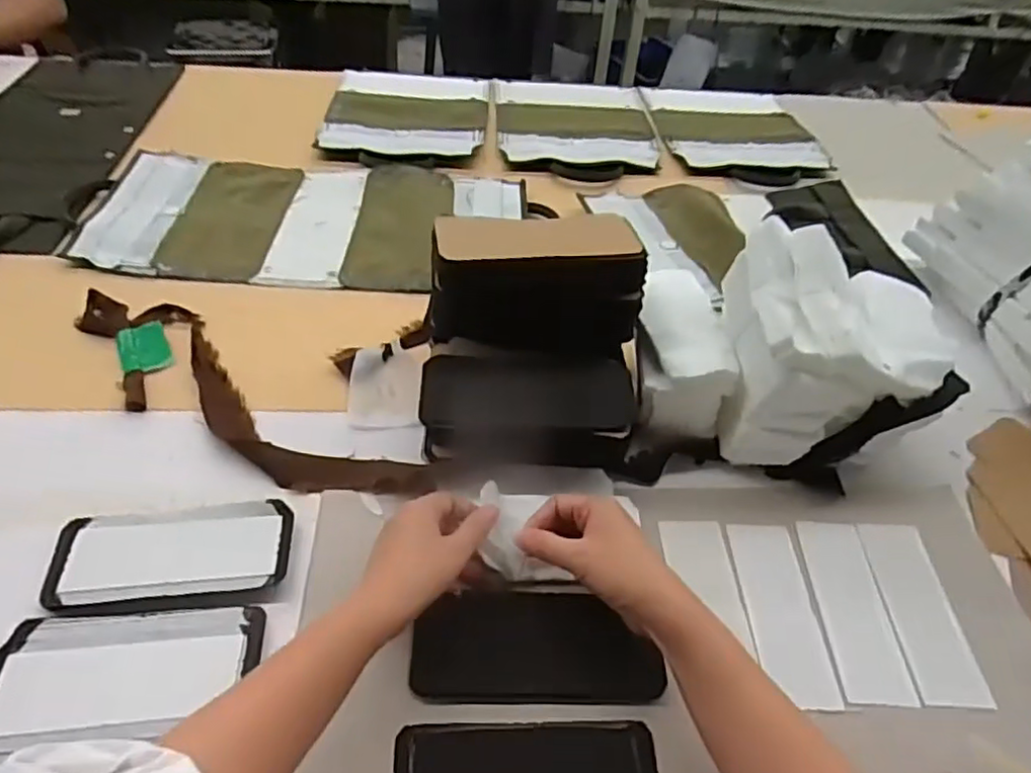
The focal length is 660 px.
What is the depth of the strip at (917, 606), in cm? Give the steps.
Edge pixels: (879, 524), (962, 707)
Actual size ~ 15.5 cm
Size in the image = sqrt((962 - 879)**2 + (707 - 524)**2) = 201 px
Distance = focal length * actual size / size in the image = 660 * 15.5 / 201 = 50.9 cm
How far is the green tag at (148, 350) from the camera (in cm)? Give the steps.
Edge pixels: (118, 359), (170, 345)
Actual size ~ 5.3 cm
Size in the image = sqrt((170 - 118)**2 + (359 - 345)**2) = 54 px
Distance = focal length * actual size / size in the image = 660 * 5.3 / 54 = 64.8 cm
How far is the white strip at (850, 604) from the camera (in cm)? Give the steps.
Edge pixels: (820, 523), (885, 705)
Actual size ~ 15.0 cm
Size in the image = sqrt((885 - 820)**2 + (705 - 523)**2) = 193 px
Distance = focal length * actual size / size in the image = 660 * 15.0 / 193 = 51.3 cm
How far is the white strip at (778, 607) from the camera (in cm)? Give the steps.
Edge pixels: (752, 525), (811, 711)
Actual size ~ 14.9 cm
Size in the image = sqrt((811 - 752)**2 + (711 - 525)**2) = 195 px
Distance = focal length * actual size / size in the image = 660 * 14.9 / 195 = 50.4 cm
